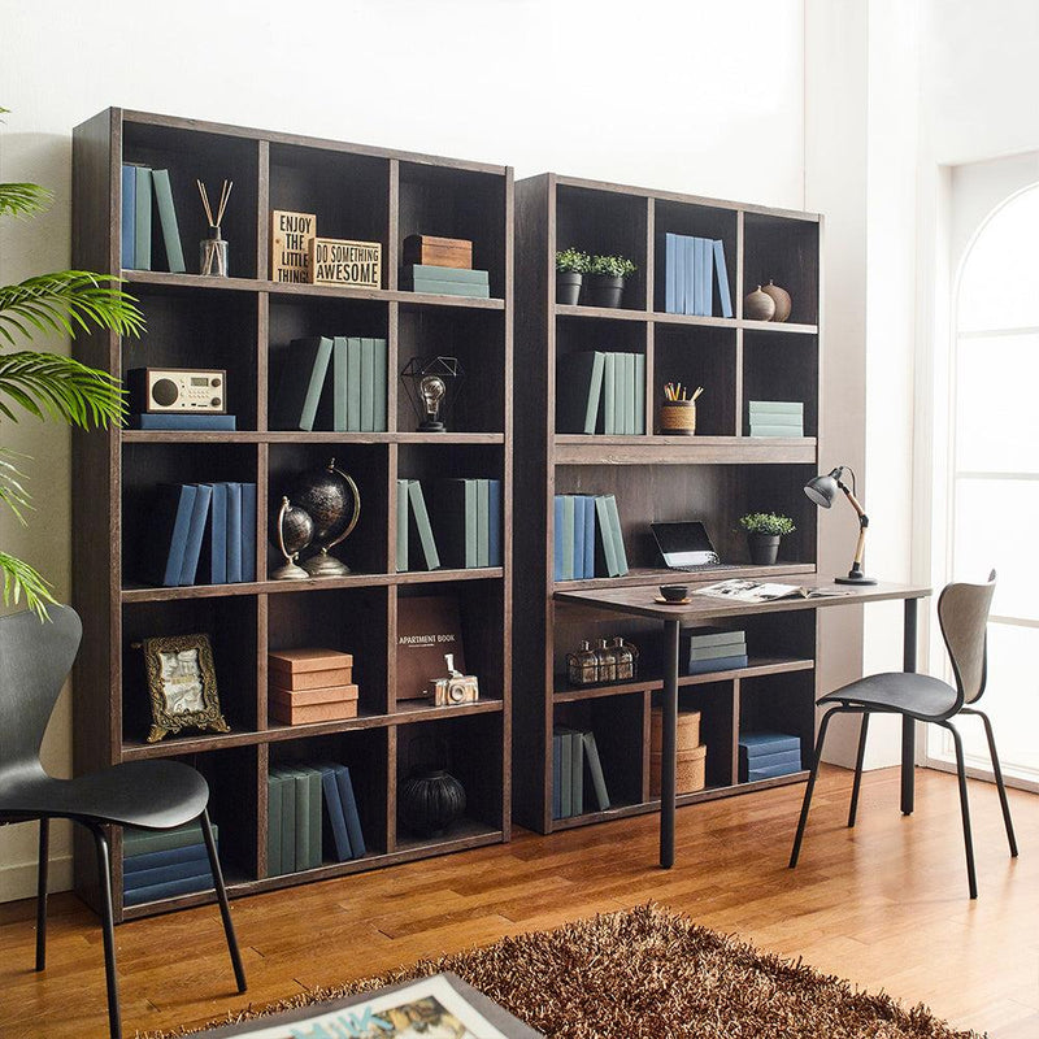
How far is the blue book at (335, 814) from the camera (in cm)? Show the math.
Opposite edges: (325, 766), (345, 861)
Physical span ≈ 28.9 cm
Apparent span = √((345 - 325)² + (861 - 766)²) = 97 px
Focal length ≈ 1280 px
Depth = focal length · physical span / apparent span = 1280 · 28.9 / 97 = 381.4 cm
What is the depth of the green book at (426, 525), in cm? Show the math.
Opposite edges: (412, 480), (434, 570)
Physical span ≈ 28.8 cm
Apparent span = √((434 - 412)² + (570 - 480)²) = 93 px
Depth = focal length · physical span / apparent span = 1280 · 28.8 / 93 = 396.4 cm
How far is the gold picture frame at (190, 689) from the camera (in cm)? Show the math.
Opposite edges: (182, 635), (182, 734)
Physical span ≈ 28.1 cm
Apparent span = 734 - 635 = 99 px
Depth = focal length · physical span / apparent span = 1280 · 28.1 / 99 = 363.3 cm
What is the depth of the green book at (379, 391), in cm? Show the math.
Opposite edges: (380, 338), (380, 432)
Physical span ≈ 28.1 cm
Apparent span = 432 - 338 = 94 px
Depth = focal length · physical span / apparent span = 1280 · 28.1 / 94 = 382.6 cm
